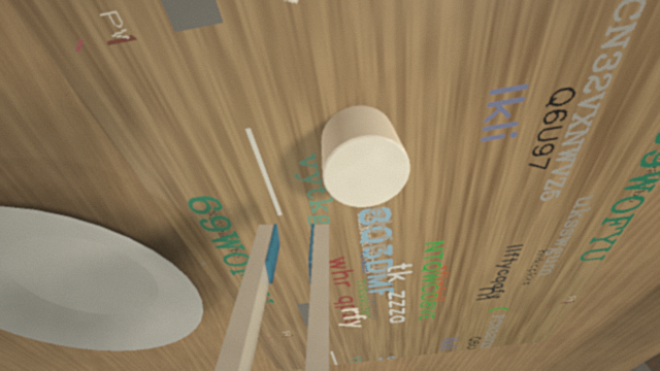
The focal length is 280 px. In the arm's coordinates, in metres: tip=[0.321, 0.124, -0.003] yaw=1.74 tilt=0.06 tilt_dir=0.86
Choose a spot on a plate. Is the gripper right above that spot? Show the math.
Plate: at (89, 285)
Where the gripper would land: (300, 163)
Error right in the image ≈ -0.193 m
Error up in the image ≈ -0.120 m
Image right, in the arm's axes = (cos(yaw), sin(yaw)) = (cos(1.74), sin(1.74)) = (-0.168, 0.986)
Image up, in the arm's axes = (-sin(yaw), cos(yaw)) = (-0.986, -0.168)
Move = error right × image right + error up × image up = -0.193 × (-0.168, 0.986) + (-0.120) × (-0.986, -0.168) = (0.151, -0.170) m
Goal = tip + move = (0.321, 0.124) + (0.151, -0.170) = (0.472, -0.046) m
Distance to move = √(0.151² + (-0.170)²) = 0.227 m
Lined up (within 0.02 m)? 0.227 ≥ 0.02, so no
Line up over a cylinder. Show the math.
Cylinder: at (362, 158)
Where the gripper would land: (300, 163)
Error right in the image ≈ 0.032 m
Error up in the image ≈ 0.026 m
Image right, in the arm's axes = (cos(yaw), sin(yaw)) = (cos(1.74), sin(1.74)) = (-0.168, 0.986)
Image up, in the arm's axes = (-sin(yaw), cos(yaw)) = (-0.986, -0.168)
Move = error right × image right + error up × image up = 0.032 × (-0.168, 0.986) + 0.026 × (-0.986, -0.168) = (-0.031, 0.027) m
Goal = tip + move = (0.321, 0.124) + (-0.031, 0.027) = (0.290, 0.151) m
Distance to move = √((-0.031)² + 0.027²) = 0.041 m
Lined up before the move (within 0.02 m)? 0.041 ≥ 0.02, so no
